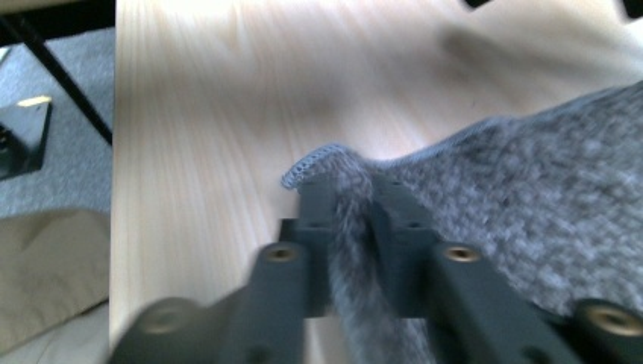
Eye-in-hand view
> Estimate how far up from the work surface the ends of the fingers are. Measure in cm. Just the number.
2.3
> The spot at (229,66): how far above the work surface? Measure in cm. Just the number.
0.0
